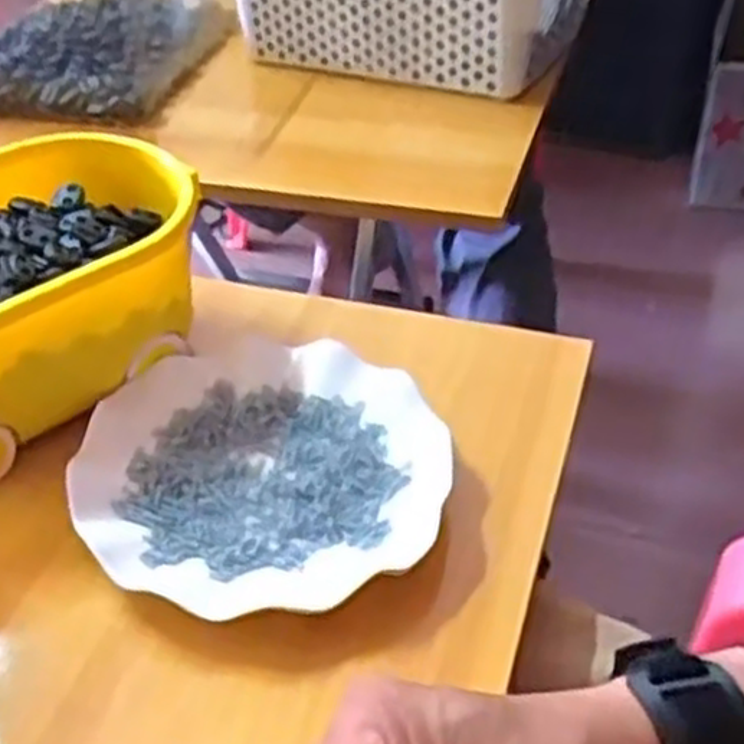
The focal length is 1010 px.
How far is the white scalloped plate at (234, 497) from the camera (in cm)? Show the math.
Edges: (64, 480), (452, 480)
Physical size ≈ 19.5 cm
Size in pixels = 452 - 64 = 388 px
Distance = focal length × physical size / size in pixels = 1010 × 19.5 / 388 = 50.8 cm
